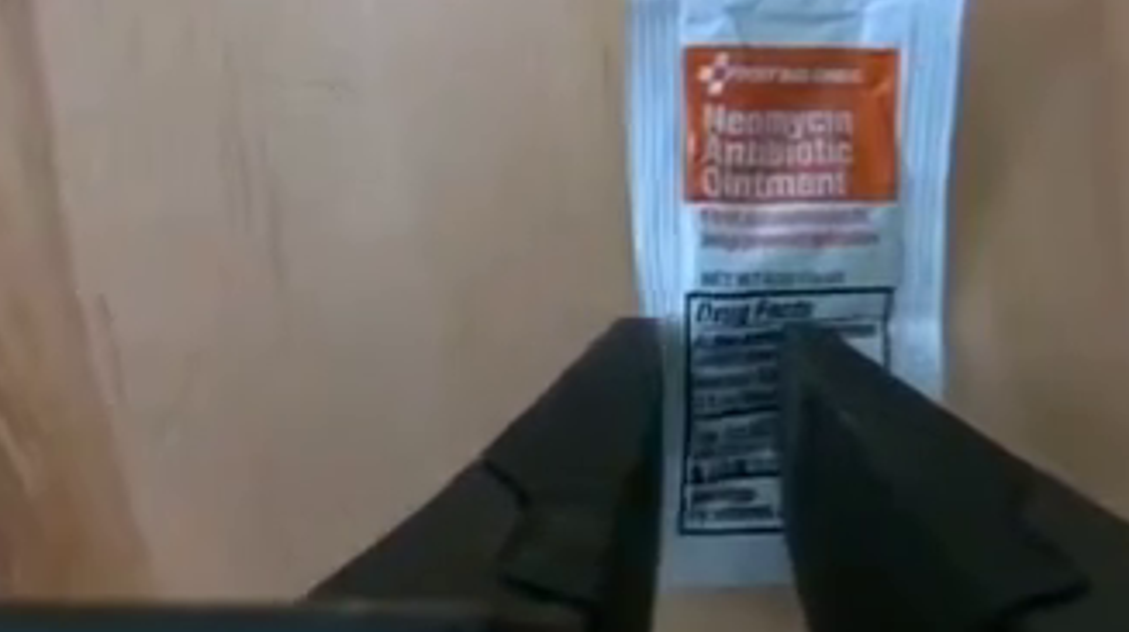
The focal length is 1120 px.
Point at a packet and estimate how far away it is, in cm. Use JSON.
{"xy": [799, 22], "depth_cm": 9.6}
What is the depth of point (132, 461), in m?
0.11
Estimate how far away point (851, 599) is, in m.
0.08
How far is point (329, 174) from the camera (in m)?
0.11
